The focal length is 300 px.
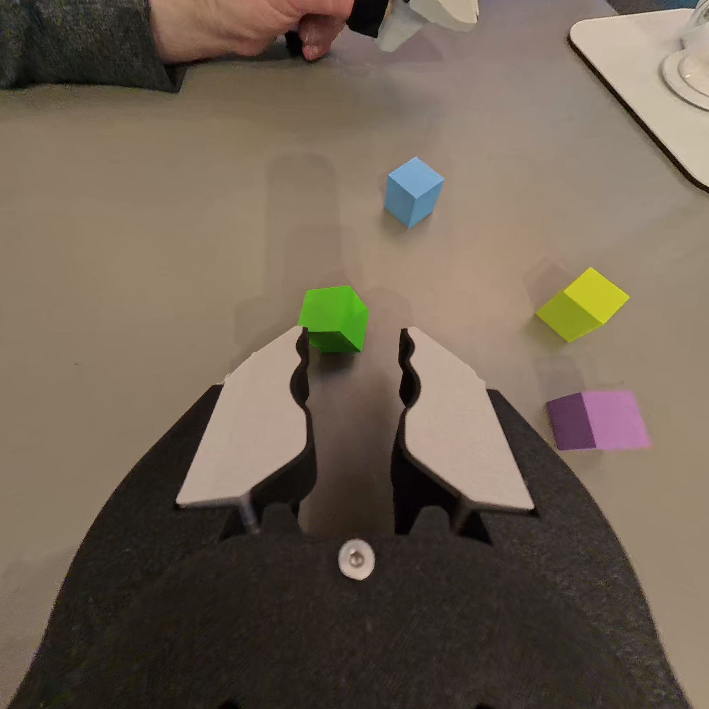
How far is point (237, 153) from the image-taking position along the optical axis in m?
0.22

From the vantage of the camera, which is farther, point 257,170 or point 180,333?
point 257,170

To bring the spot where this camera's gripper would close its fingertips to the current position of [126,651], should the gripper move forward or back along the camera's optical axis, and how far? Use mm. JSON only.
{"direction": "back", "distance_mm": 103}

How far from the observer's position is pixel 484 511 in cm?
6.1

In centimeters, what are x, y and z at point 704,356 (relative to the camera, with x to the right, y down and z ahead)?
(20.5, 0.1, 17.4)

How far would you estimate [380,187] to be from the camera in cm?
21.3

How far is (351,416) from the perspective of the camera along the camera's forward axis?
0.16 metres

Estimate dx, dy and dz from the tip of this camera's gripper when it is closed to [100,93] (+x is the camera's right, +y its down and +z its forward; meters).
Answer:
(-0.205, -0.199, 0.096)

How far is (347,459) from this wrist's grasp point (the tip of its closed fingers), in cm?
6.4

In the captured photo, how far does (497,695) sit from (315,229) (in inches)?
8.27

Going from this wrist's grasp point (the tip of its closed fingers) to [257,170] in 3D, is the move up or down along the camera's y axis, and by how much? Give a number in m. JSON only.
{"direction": "up", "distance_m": 0.123}

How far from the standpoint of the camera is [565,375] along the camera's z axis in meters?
0.17

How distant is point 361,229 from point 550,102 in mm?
212

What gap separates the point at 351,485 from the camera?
0.15 m

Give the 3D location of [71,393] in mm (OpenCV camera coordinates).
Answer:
(-149, 20, 157)

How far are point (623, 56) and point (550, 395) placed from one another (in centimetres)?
33.8

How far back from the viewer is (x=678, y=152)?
0.23 meters

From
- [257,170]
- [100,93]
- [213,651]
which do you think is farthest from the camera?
[100,93]

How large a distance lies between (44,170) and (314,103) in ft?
0.66

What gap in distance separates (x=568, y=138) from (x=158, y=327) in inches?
12.97

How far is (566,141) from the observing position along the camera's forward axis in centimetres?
23.5

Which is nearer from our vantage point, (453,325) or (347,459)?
(347,459)

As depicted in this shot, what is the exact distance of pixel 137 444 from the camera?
14.9cm

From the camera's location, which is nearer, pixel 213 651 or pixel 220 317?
pixel 213 651

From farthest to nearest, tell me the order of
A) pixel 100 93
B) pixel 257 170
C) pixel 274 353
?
pixel 100 93 → pixel 257 170 → pixel 274 353

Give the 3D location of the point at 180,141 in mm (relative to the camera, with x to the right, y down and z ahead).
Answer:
(-131, -160, 224)

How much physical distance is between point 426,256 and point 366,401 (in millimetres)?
103
